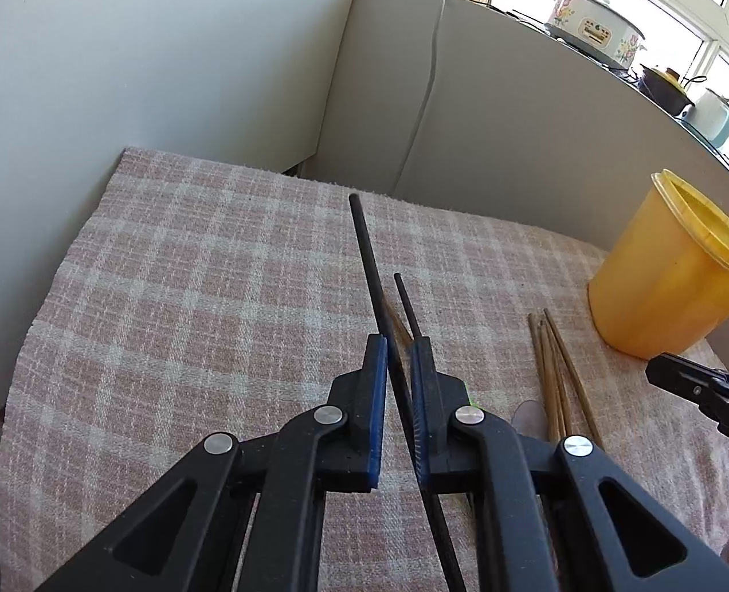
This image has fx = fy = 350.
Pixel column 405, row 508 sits 158 mm from the camera.
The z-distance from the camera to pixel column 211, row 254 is 222 mm.
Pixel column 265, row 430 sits 167 mm from the camera.
